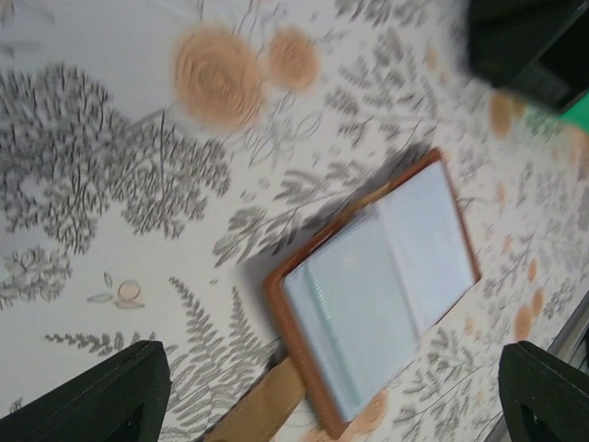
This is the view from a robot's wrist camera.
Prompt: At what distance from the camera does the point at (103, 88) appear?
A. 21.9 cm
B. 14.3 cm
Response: B

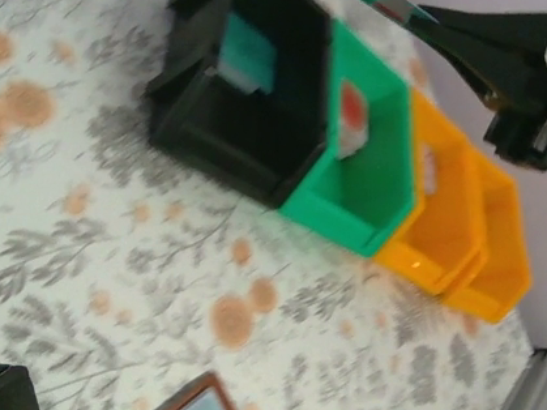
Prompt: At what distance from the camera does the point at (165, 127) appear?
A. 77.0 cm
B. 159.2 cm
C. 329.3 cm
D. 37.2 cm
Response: D

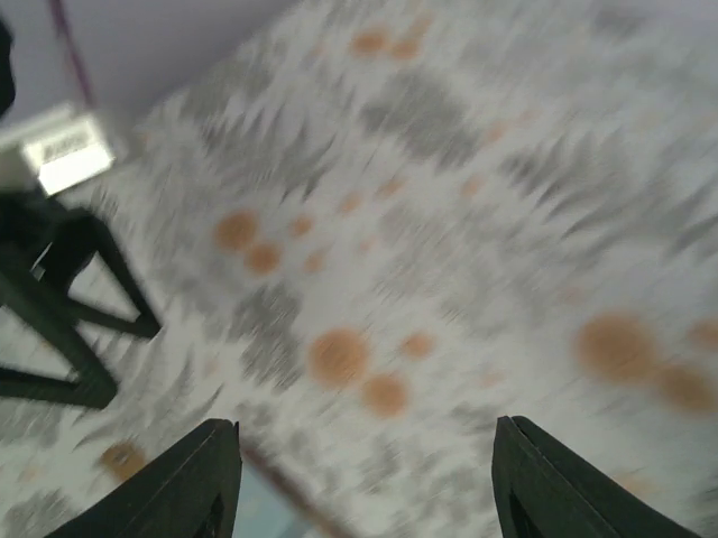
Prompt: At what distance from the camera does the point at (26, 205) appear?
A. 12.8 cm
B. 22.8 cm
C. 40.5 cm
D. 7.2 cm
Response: B

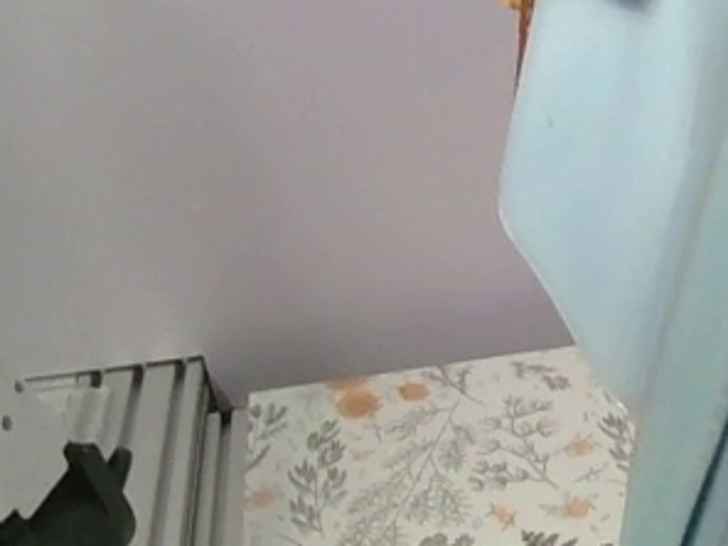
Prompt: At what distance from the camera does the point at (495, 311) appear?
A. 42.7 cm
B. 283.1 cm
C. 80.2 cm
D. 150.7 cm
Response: C

